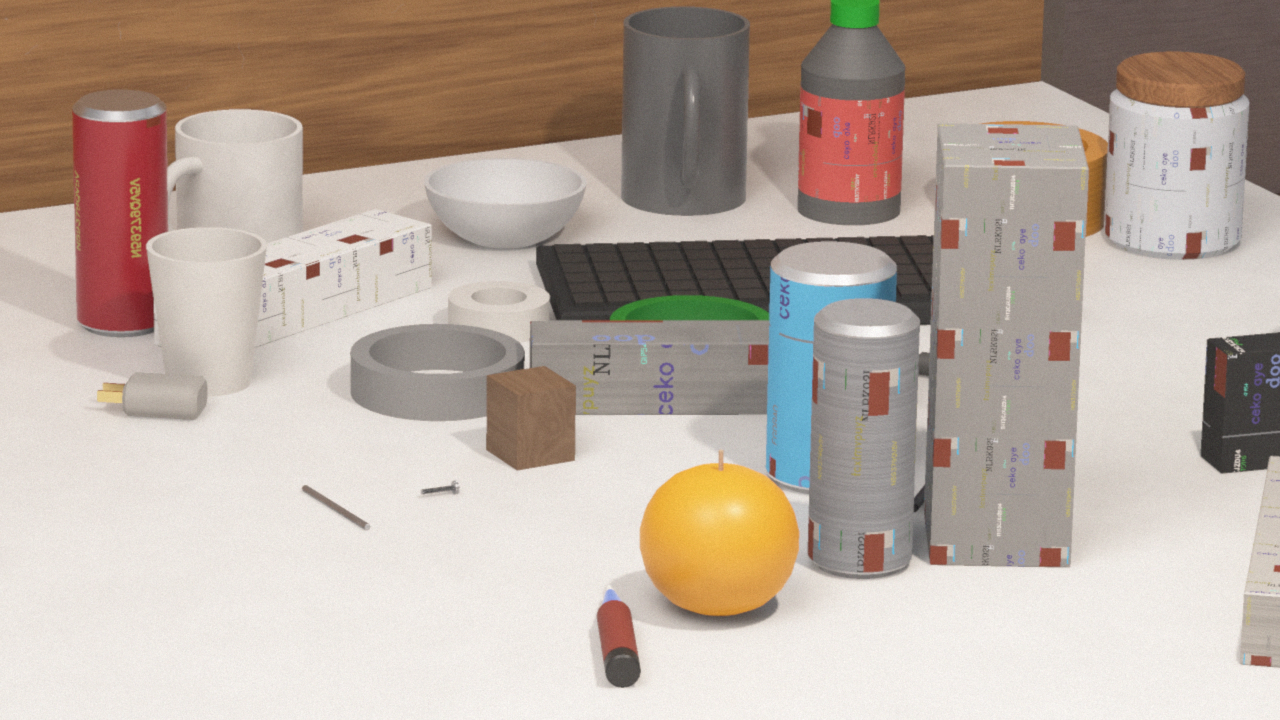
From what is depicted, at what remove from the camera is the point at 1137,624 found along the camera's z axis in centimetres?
252.8

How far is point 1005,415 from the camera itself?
2.573 m

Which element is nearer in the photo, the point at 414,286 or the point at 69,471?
the point at 69,471

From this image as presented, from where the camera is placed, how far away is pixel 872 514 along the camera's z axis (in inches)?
100.99

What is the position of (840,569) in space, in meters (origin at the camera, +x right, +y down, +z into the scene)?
(0.101, 0.105, 2.577)

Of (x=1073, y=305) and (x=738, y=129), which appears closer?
(x=1073, y=305)

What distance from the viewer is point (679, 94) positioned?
3135 mm

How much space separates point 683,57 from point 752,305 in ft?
0.861

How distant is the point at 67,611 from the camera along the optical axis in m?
2.522

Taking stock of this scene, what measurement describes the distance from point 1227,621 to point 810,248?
32.0 cm

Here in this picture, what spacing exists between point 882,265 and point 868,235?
0.457 metres

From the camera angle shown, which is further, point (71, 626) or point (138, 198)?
point (138, 198)

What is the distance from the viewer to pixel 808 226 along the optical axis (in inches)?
123.73

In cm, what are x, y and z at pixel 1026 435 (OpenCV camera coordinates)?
(19.4, 3.8, 257.6)

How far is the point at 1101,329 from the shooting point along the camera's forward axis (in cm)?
296.2

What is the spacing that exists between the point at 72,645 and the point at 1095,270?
82.6cm

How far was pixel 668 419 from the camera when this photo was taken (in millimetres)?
2803
